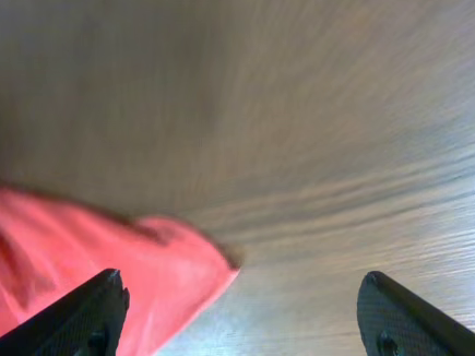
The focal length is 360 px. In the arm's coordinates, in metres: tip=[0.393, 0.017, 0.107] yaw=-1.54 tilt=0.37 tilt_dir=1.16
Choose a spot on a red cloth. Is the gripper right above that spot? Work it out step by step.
Red cloth: at (0, 247)
Spot straight below the gripper: (311, 168)
Gap right in the image ≈ -0.263 m
Gap up in the image ≈ -0.098 m
Image right, in the arm's axes = (cos(yaw), sin(yaw)) = (cos(-1.54), sin(-1.54)) = (0.031, -1.000)
Image up, in the arm's axes = (-sin(yaw), cos(yaw)) = (1.000, 0.031)
Move = gap right × image right + gap up × image up = -0.263 × (0.031, -1.000) + (-0.098) × (1.000, 0.031) = (-0.106, 0.260) m
Target = tip + move = (0.393, 0.017) + (-0.106, 0.260) = (0.287, 0.277) m
Length of the move = √((-0.106)² + 0.260²) = 0.281 m
Lined up (within 0.02 m)? 0.281 ≥ 0.02, so no
